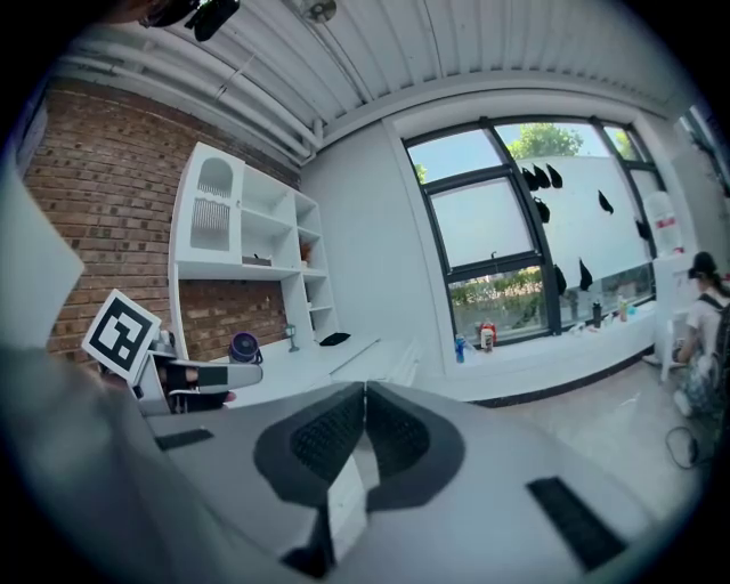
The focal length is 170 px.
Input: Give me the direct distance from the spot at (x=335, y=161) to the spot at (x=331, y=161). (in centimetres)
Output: It's about 6.3 cm.
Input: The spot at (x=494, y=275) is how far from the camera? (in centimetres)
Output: 126.6 cm, roughly.
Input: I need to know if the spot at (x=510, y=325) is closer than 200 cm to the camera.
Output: Yes
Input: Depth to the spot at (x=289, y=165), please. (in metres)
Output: I'd say 1.497 m.
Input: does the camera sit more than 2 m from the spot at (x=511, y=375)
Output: No
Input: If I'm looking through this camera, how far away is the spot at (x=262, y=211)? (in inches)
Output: Close to 42.8 in.
